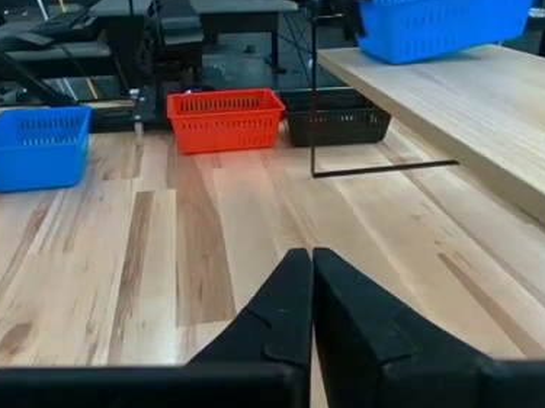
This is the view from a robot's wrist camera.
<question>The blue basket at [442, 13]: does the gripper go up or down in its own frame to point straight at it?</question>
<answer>Up</answer>
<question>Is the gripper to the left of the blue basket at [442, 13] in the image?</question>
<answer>Yes</answer>
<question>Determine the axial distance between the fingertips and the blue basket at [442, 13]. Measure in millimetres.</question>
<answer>~348 mm</answer>
